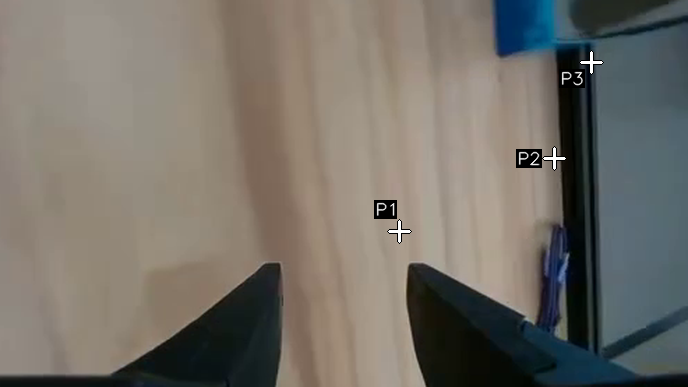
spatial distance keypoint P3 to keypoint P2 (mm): 86
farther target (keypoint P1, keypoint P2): keypoint P2
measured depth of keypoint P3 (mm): 401
